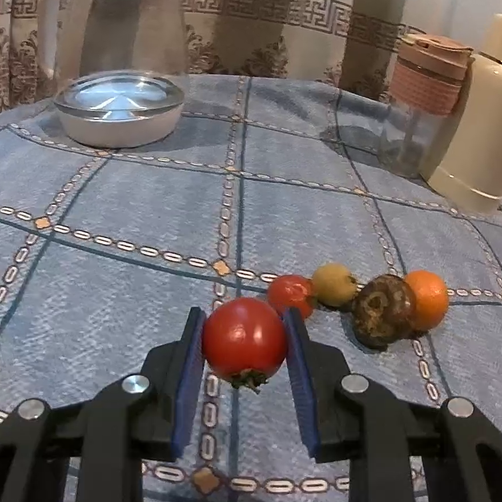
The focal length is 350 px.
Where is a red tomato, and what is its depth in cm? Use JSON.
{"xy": [243, 338], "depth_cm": 10.5}
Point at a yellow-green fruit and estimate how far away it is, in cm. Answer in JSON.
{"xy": [332, 282], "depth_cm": 20.6}
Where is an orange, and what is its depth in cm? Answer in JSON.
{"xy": [430, 292], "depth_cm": 19.1}
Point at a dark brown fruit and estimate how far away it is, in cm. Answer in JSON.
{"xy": [386, 305], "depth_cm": 18.4}
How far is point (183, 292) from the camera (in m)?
0.201
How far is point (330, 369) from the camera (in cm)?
8.4
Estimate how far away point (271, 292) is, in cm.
19.8
